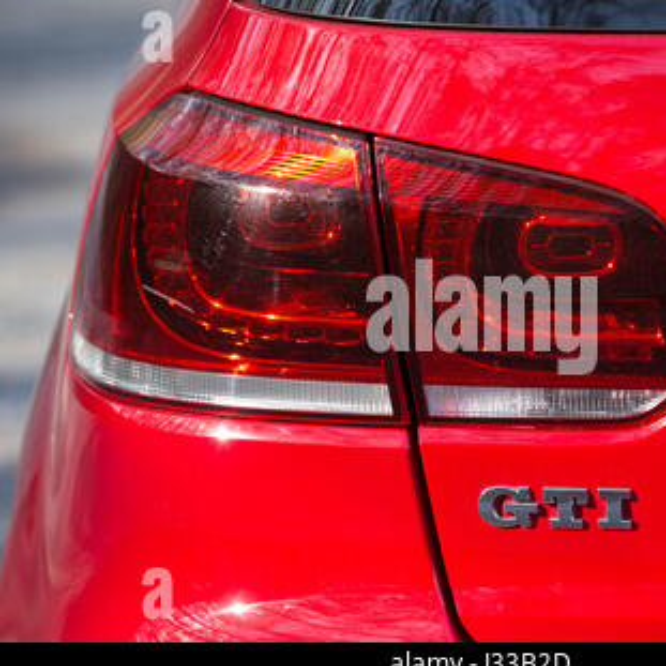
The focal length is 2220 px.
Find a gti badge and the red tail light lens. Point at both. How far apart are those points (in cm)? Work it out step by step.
Gti badge: at (564, 508), depth ≈ 136.2 cm
Red tail light lens: at (303, 262), depth ≈ 140.9 cm
Offset in the image plane ≈ 22.5 cm
Depth offset = 140.9 - 136.2 = 4.7 cm
Total distance = sqrt(offset in the image plane^2 + depth offset^2) = sqrt(22.5^2 + 4.7^2) = 23.0 cm
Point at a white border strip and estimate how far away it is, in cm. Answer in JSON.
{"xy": [225, 386], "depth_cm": 142.1}
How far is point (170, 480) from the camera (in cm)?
139.6
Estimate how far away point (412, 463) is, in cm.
138.2
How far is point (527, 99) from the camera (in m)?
1.358
